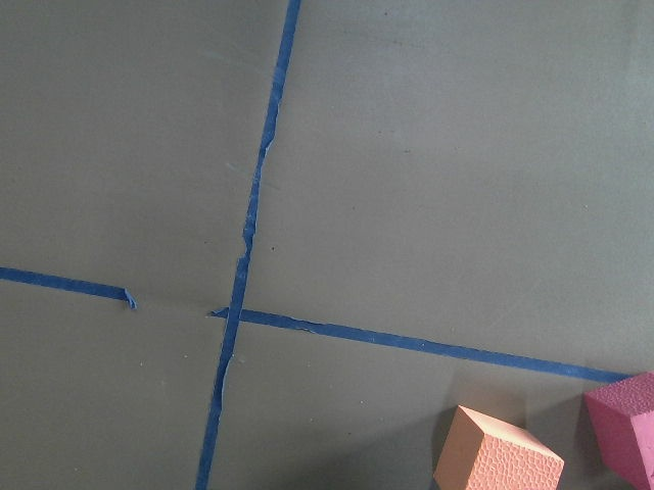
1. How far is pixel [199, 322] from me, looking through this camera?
Approximately 379mm
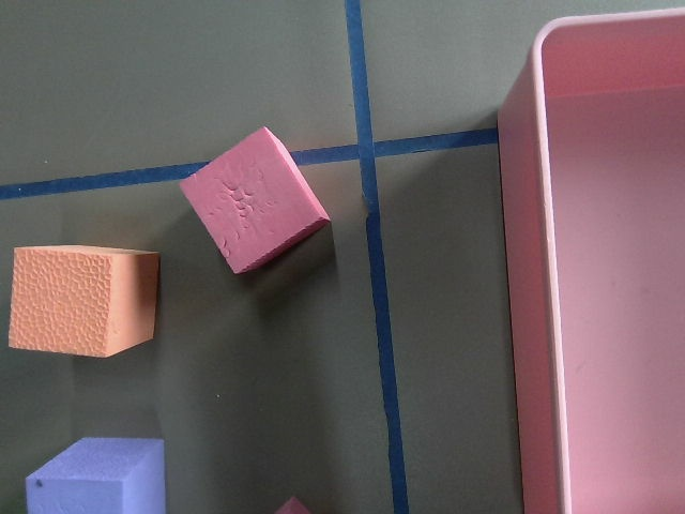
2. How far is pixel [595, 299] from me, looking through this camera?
Approximately 324mm
